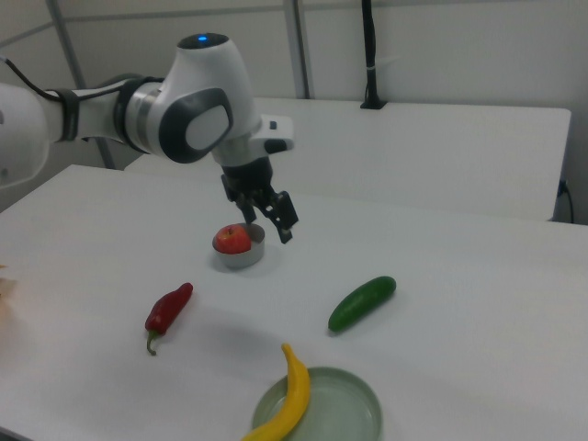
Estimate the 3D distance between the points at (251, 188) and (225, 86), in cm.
17.4
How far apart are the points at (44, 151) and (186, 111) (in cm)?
18.1
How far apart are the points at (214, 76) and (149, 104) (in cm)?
9.0
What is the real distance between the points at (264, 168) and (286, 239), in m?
0.13
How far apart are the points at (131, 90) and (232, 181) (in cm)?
19.9
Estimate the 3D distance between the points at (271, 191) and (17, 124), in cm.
40.7
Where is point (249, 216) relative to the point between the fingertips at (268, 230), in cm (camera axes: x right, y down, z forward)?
-3.4, -2.4, 1.8
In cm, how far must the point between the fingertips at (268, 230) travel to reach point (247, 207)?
5.4
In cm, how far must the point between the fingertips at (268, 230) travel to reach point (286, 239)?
5.6
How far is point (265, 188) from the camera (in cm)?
85.9
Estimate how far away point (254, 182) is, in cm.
84.3
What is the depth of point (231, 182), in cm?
85.2
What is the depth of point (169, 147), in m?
0.70
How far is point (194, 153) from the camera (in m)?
0.72
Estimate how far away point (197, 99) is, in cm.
70.1
